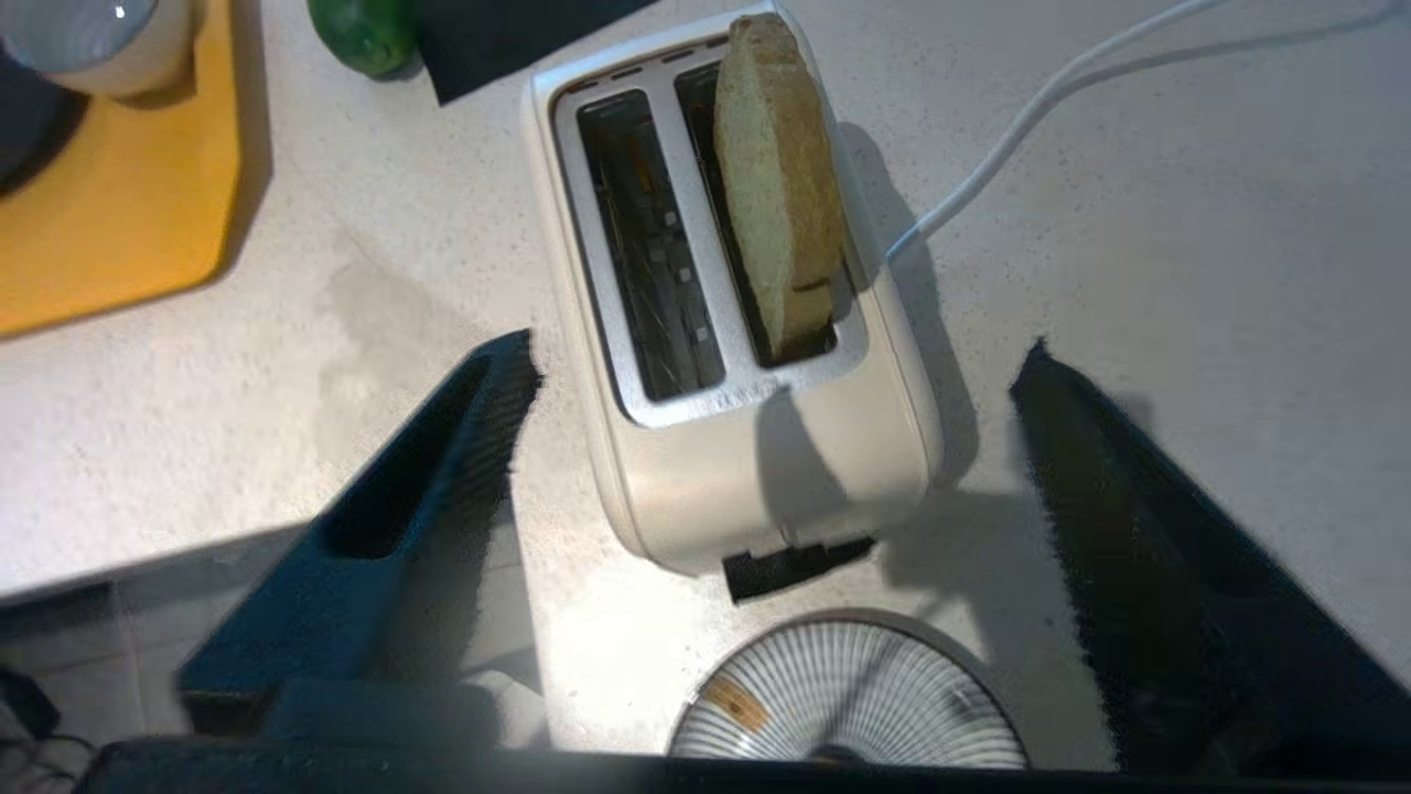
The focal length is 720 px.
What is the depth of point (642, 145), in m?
0.283
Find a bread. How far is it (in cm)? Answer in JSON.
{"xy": [772, 133], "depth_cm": 20.3}
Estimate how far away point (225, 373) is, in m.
0.460
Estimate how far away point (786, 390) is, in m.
0.253
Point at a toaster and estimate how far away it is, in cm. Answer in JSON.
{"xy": [762, 455], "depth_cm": 24.9}
